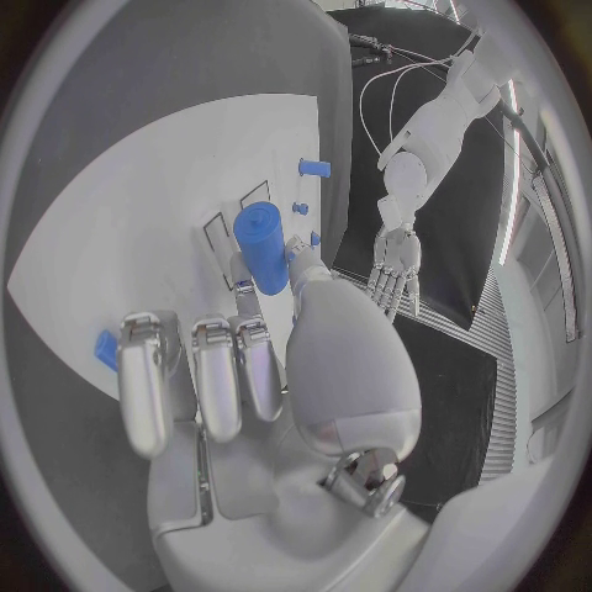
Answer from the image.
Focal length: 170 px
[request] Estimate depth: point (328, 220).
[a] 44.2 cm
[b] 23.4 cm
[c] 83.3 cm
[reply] [a]
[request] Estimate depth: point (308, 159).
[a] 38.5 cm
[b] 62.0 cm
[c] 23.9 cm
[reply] [c]
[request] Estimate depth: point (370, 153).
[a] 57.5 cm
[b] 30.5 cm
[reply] [a]
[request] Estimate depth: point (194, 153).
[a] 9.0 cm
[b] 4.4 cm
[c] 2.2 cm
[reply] [a]
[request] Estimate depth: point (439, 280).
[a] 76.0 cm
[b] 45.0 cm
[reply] [a]
